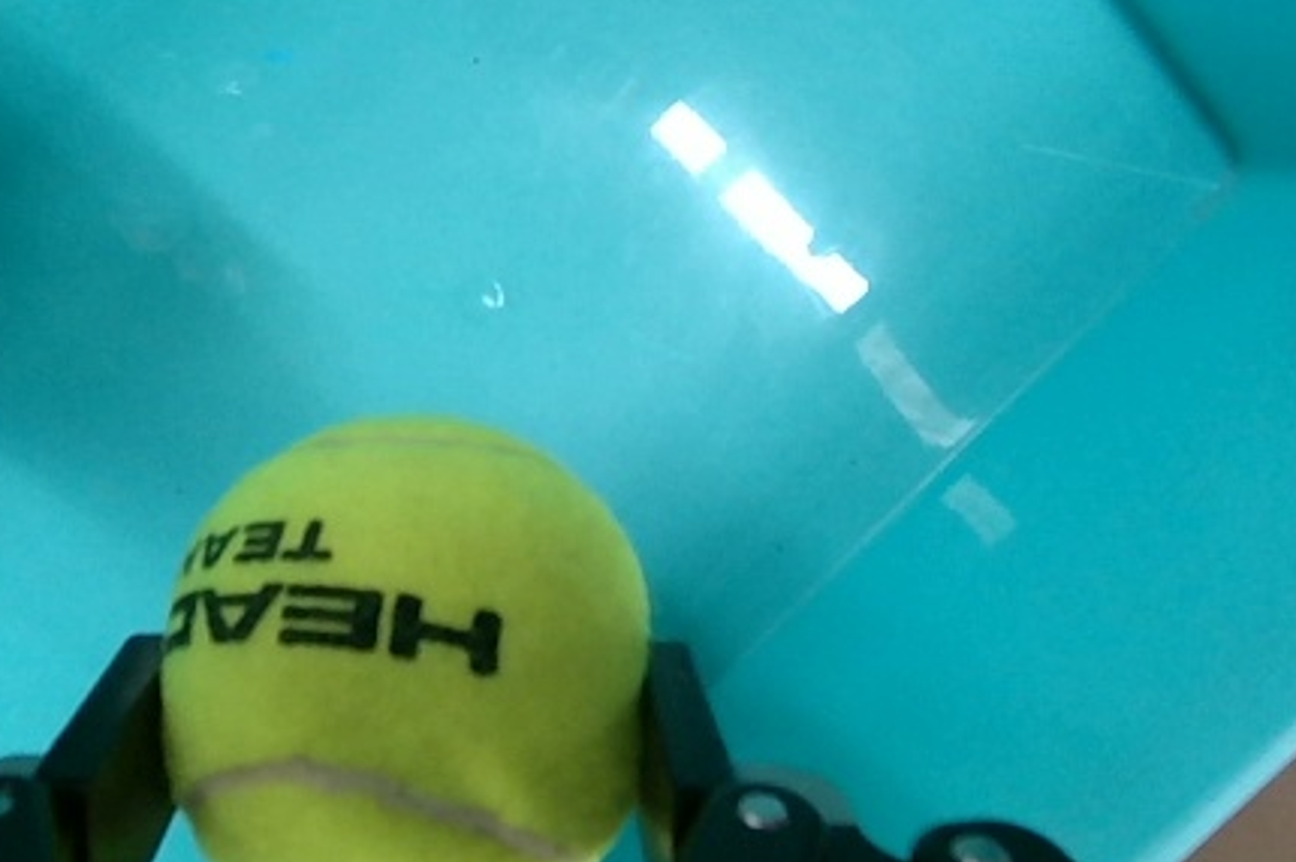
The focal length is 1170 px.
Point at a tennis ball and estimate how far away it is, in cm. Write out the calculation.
Location: (408, 637)
Edge pixels: (164, 687), (640, 687)
Size in the image = 640 - 164 = 476 px
Real size ≈ 5.4 cm
Distance from the camera = focal length × real size / size in the image = 1170 × 5.4 / 476 = 13.3 cm
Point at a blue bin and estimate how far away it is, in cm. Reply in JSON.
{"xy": [797, 34], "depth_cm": 24.7}
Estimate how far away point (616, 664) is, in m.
0.13
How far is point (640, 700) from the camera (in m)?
0.14
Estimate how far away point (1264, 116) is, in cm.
25.3
